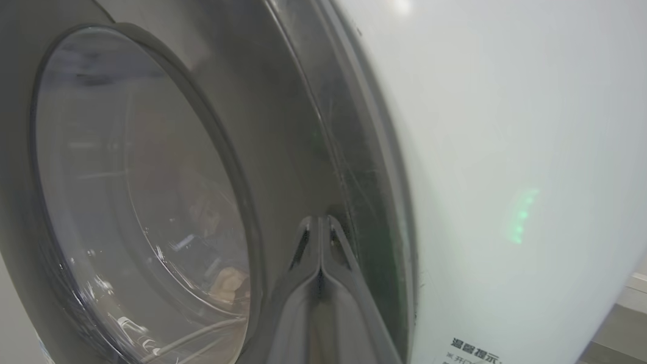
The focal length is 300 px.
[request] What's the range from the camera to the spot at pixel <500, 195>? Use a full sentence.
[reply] Seen from the camera, the spot at pixel <500, 195> lies at a depth of 10.7 cm.
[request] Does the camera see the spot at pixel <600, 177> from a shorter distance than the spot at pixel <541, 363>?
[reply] yes
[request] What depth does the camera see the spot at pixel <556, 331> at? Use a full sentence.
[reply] The spot at pixel <556, 331> has a depth from the camera of 10.8 cm.
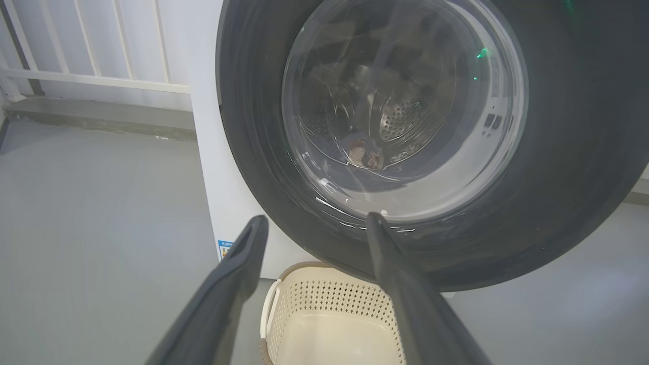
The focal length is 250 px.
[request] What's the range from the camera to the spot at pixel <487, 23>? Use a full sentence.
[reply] Seen from the camera, the spot at pixel <487, 23> lies at a depth of 31.4 cm.
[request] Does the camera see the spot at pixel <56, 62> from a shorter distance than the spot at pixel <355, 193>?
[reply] no
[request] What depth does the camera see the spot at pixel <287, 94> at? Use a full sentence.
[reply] The spot at pixel <287, 94> has a depth from the camera of 35.7 cm.
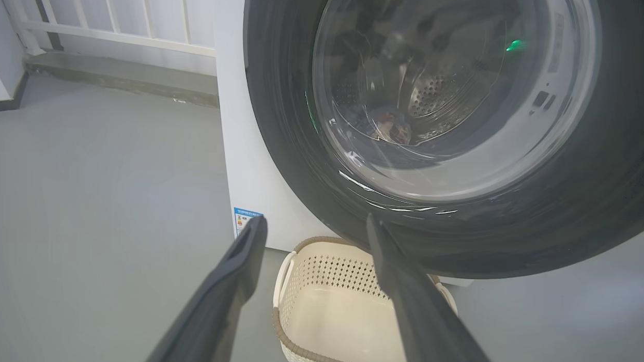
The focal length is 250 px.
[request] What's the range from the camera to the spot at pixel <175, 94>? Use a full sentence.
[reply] Seen from the camera, the spot at pixel <175, 94> lies at a depth of 103.2 cm.
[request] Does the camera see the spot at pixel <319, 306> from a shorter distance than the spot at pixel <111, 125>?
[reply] yes
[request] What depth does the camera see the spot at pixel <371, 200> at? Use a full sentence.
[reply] The spot at pixel <371, 200> has a depth from the camera of 42.8 cm.
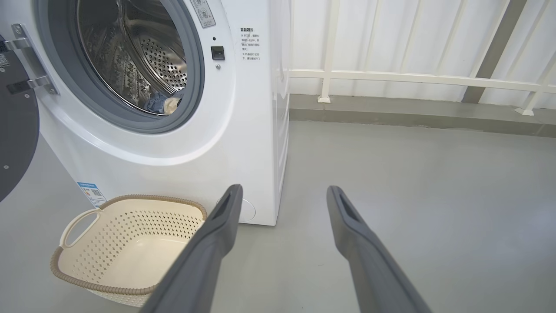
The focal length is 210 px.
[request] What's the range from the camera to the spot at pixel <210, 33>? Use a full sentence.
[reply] Seen from the camera, the spot at pixel <210, 33> lies at a depth of 34.9 cm.
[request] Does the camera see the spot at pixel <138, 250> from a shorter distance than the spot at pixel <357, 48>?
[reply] yes
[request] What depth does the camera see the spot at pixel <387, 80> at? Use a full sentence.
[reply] The spot at pixel <387, 80> has a depth from the camera of 108.5 cm.
